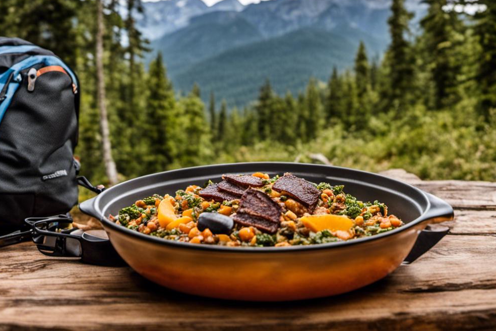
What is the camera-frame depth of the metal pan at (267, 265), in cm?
57.5
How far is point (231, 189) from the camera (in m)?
0.712
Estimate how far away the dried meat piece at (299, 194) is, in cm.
69.4
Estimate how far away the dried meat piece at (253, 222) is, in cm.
62.9
